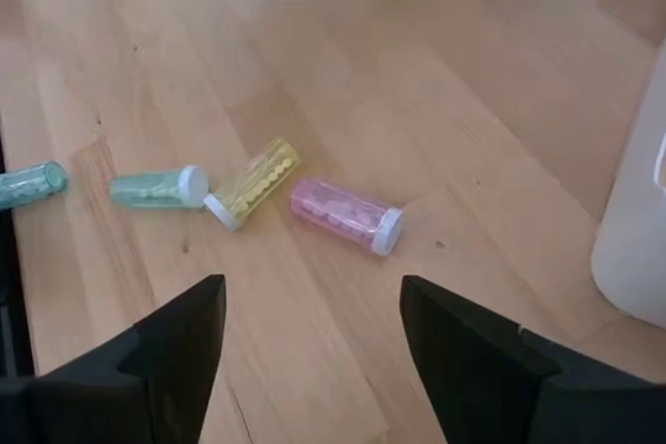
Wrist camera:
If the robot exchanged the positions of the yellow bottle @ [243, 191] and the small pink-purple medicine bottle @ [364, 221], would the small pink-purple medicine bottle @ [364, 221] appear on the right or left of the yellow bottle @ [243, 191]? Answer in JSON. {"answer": "left"}
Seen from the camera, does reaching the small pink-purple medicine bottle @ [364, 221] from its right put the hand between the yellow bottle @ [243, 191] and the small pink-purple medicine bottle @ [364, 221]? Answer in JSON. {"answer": "no"}
